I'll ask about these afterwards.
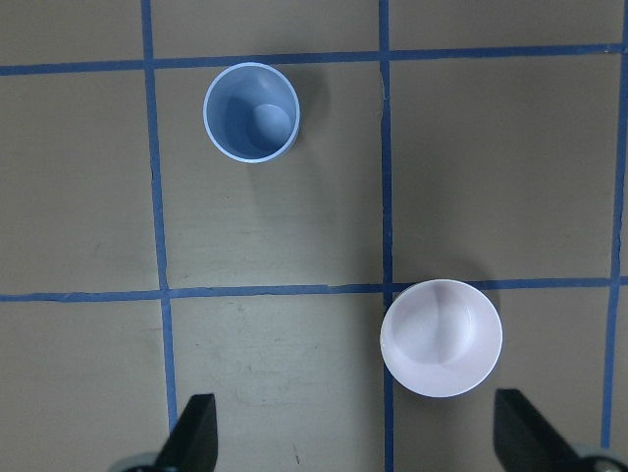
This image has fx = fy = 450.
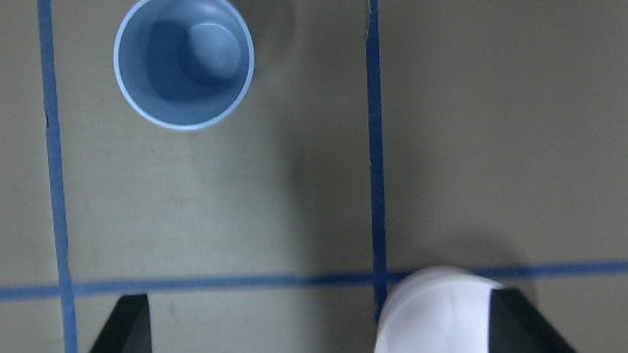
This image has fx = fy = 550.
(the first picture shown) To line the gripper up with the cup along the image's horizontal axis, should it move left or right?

Right

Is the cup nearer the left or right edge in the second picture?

Left

